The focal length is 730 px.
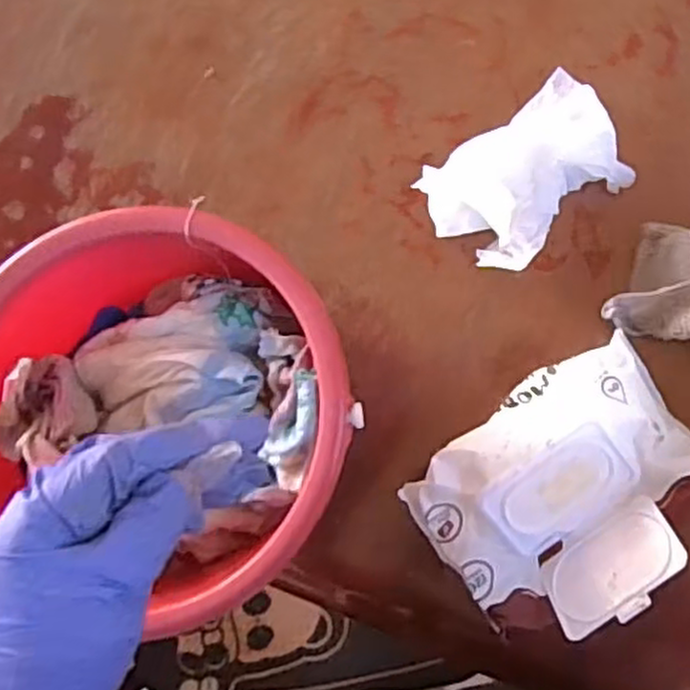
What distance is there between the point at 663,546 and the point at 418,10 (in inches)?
16.79

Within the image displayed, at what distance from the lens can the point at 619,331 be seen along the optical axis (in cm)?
49.0

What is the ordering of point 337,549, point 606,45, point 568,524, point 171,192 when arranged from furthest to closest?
point 337,549
point 171,192
point 606,45
point 568,524

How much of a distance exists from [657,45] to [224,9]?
0.349 metres

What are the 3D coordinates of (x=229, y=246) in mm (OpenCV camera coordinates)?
(-59, -55, 407)

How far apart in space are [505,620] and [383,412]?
6.97 inches

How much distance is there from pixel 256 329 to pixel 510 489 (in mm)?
185

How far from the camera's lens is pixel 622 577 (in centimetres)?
44.3

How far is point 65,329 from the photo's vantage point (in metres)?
0.477

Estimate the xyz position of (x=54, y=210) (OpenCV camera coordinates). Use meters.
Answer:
(-0.222, -0.110, 0.618)

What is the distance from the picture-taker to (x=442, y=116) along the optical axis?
0.556 metres

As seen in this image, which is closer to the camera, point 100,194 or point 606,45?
point 606,45

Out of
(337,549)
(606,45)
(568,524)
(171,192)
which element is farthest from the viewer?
(337,549)

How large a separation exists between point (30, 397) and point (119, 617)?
0.205 m

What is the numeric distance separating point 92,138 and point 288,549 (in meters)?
0.379

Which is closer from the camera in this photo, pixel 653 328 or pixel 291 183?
pixel 653 328

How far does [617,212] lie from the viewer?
524mm

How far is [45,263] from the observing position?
0.434m

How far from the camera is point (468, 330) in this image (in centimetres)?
54.6

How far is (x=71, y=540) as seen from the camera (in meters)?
0.296

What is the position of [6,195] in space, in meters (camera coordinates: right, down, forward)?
(-0.259, -0.122, 0.620)

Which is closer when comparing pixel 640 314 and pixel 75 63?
pixel 640 314

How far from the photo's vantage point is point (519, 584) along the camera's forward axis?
1.562 ft
